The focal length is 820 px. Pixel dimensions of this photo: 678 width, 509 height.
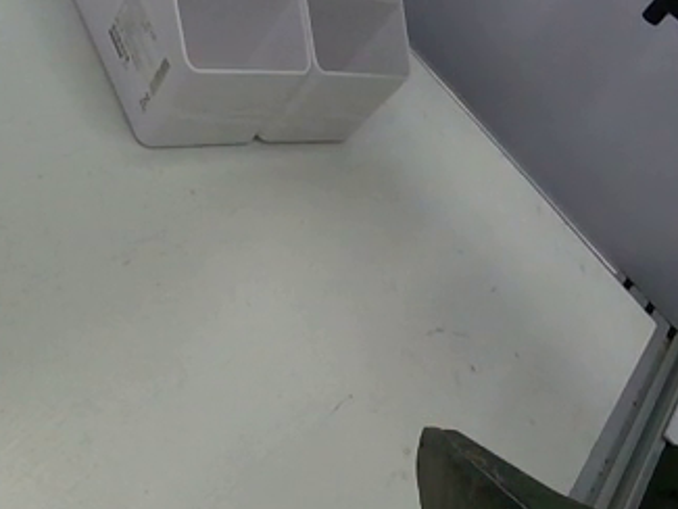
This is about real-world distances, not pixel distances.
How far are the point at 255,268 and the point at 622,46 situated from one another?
408 millimetres

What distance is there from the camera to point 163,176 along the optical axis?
0.503 m

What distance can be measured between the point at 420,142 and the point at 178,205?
0.838ft

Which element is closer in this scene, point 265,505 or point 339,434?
point 265,505

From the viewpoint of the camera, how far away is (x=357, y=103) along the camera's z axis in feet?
1.911

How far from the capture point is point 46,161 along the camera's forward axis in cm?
45.5

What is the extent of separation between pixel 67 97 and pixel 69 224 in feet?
0.310

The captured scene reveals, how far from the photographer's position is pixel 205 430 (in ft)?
1.381

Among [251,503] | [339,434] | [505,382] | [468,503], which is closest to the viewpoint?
[468,503]

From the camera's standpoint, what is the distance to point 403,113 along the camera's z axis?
2.282 ft

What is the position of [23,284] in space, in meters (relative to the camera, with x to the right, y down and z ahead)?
(-0.161, 0.015, 0.403)

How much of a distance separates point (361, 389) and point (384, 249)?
122mm

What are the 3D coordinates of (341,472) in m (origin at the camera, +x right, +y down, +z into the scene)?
(0.001, 0.123, 0.458)

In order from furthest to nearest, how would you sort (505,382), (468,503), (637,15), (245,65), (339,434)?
(637,15) > (505,382) > (245,65) > (339,434) > (468,503)

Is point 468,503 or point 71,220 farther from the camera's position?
point 71,220

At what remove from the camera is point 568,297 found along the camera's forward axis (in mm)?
691

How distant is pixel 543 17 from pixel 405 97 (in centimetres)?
14.5

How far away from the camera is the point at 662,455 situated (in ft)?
2.067

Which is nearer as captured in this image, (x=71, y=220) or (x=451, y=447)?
(x=451, y=447)

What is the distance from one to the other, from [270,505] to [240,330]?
105mm

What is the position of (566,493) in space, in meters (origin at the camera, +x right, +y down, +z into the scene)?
(0.153, 0.162, 0.563)

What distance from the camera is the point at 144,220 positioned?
47.4cm

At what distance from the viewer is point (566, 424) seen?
1.971 ft
